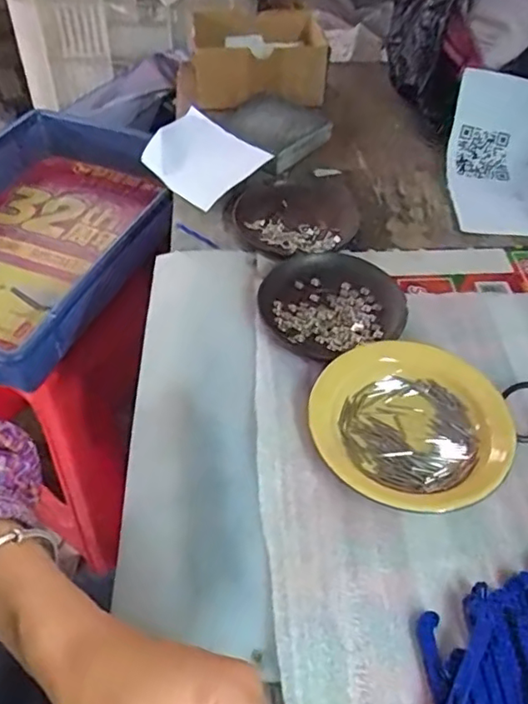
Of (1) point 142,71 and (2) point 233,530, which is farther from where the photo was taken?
(1) point 142,71

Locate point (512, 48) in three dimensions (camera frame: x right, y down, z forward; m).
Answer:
(0.281, -0.343, 0.668)

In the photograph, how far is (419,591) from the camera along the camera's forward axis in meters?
0.343

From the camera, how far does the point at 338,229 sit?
1.813 feet

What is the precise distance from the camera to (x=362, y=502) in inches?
14.98

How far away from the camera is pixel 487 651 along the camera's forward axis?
313 millimetres

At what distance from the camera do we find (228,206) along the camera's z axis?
1.888 ft

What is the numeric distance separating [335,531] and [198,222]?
32.7 cm

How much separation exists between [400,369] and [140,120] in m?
0.637

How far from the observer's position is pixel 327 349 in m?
0.455

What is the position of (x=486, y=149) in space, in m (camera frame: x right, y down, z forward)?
(0.242, -0.220, 0.642)

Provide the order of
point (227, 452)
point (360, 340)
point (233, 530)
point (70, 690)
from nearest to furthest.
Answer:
1. point (70, 690)
2. point (233, 530)
3. point (227, 452)
4. point (360, 340)

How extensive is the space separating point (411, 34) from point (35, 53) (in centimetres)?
71.6

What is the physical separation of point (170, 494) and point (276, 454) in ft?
0.240

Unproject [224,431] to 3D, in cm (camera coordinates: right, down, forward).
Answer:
(-2.7, 5.4, 41.3)

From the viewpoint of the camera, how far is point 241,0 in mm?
1033

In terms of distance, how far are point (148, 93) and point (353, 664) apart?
35.20 inches

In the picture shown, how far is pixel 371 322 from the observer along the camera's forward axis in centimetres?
47.3

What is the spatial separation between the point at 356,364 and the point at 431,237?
0.201 metres

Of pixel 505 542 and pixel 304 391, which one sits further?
pixel 304 391

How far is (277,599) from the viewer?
0.333m

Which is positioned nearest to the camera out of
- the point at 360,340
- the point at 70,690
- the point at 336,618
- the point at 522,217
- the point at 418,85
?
the point at 70,690

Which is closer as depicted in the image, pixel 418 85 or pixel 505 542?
pixel 505 542
